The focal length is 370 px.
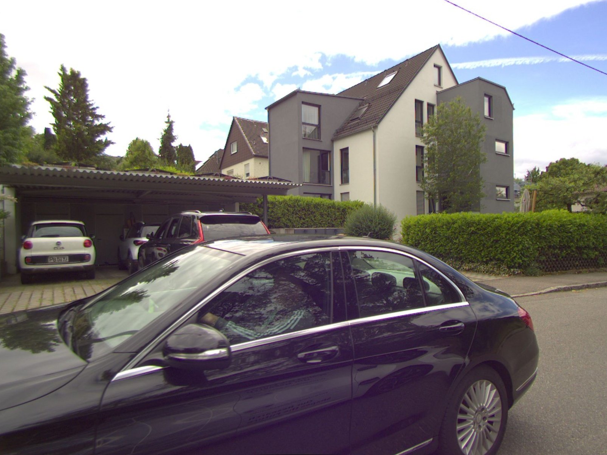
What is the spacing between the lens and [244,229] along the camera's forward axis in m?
6.76

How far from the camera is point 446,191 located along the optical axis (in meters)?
20.9

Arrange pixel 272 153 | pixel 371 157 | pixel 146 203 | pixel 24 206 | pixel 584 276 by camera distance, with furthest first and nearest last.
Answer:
pixel 272 153 → pixel 371 157 → pixel 146 203 → pixel 24 206 → pixel 584 276

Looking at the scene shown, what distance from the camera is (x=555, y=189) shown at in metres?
14.4

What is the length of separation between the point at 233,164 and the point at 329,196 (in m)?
17.9

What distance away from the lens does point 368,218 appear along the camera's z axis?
17.4 m

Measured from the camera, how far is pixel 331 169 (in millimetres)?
25855

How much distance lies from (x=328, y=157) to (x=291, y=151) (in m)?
2.82

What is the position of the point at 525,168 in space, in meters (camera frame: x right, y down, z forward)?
(44.91, -11.44, 76.16)

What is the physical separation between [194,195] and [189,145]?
28213 mm

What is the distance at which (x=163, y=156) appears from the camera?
31.5 m

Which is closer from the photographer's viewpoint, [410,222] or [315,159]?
[410,222]

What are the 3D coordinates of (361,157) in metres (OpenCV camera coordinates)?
(3.66, -4.23, 23.56)

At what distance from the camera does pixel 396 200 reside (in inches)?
925

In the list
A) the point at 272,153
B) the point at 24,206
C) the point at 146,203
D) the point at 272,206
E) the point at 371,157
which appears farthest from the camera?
the point at 272,153

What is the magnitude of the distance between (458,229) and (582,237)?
4558 millimetres

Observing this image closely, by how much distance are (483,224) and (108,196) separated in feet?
44.7

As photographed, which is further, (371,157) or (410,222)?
(371,157)

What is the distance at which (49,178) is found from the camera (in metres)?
11.0

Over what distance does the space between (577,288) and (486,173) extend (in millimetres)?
15709

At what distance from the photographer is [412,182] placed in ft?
80.0

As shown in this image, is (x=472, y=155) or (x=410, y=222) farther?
(x=472, y=155)

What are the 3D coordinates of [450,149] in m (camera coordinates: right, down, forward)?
(8.16, -4.19, 20.93)
